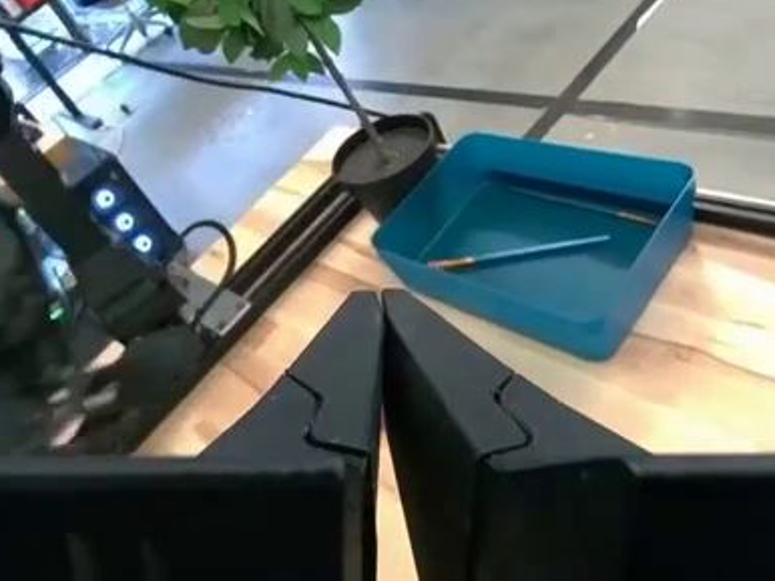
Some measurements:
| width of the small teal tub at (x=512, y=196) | 25.7 centimeters |
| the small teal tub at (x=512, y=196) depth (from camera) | 71.9 centimeters |
